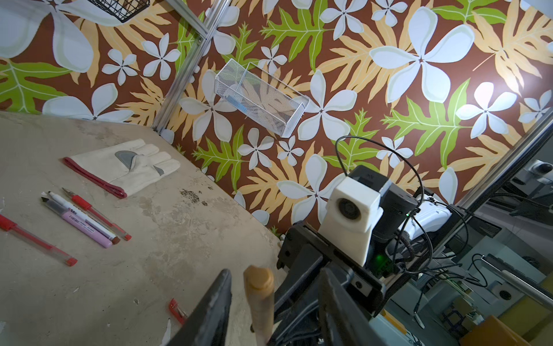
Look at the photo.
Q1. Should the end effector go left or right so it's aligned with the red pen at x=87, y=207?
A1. The red pen at x=87, y=207? left.

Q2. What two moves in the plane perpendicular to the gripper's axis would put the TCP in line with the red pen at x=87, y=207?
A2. It's 31.5 centimeters left and 11.0 centimeters down in the gripper's frame.

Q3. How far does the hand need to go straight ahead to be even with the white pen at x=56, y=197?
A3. The white pen at x=56, y=197 is 20.1 centimeters ahead.

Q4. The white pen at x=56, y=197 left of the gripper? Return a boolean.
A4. true

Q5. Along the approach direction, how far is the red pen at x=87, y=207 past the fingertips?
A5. About 21.0 centimeters, forward only.

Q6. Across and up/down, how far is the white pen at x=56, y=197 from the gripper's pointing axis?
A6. It's 34.6 centimeters left and 8.6 centimeters down.

